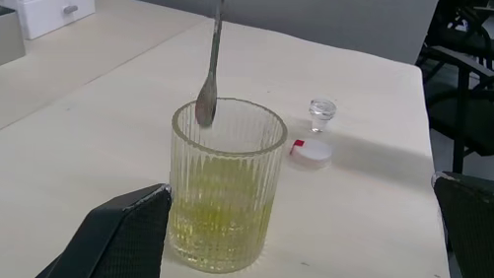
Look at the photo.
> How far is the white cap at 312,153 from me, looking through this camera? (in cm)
Approximately 38.8 cm.
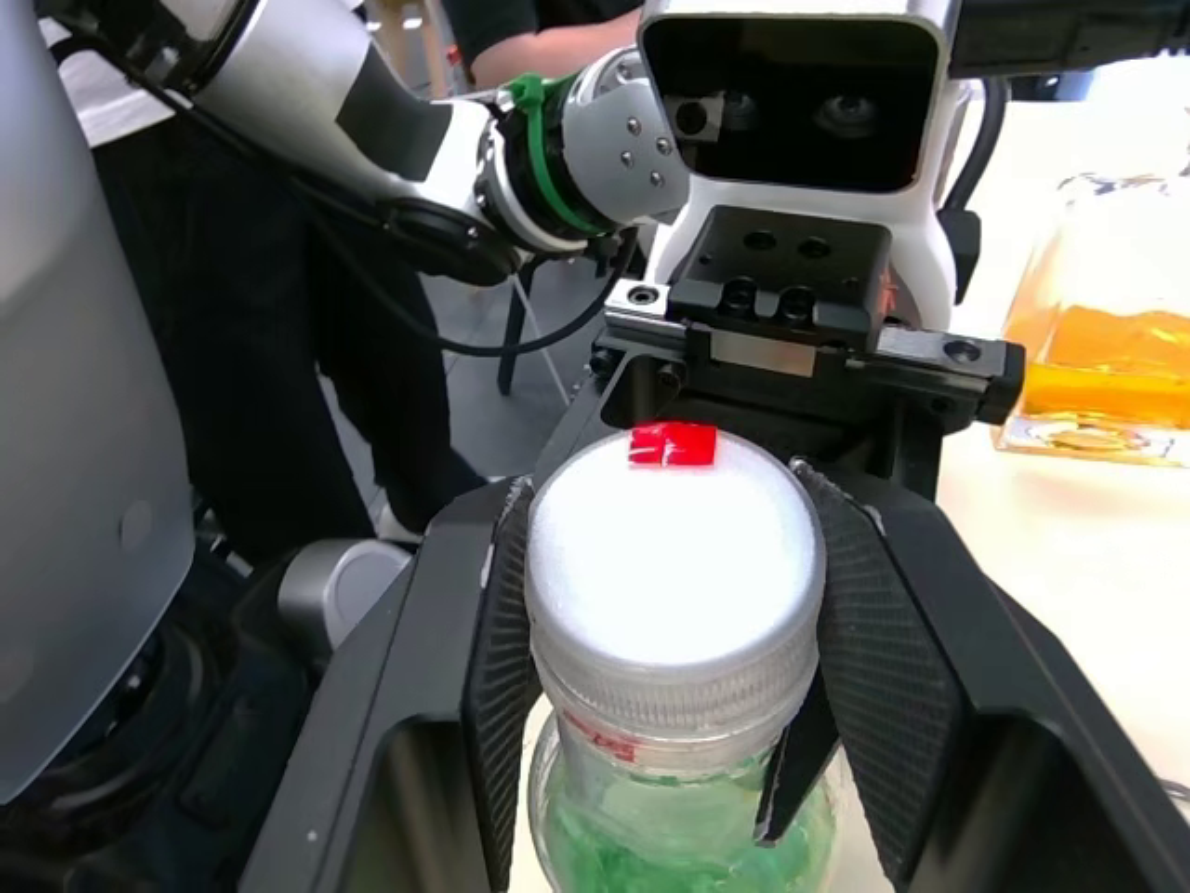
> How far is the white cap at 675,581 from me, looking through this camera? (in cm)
Approximately 7.9 cm.
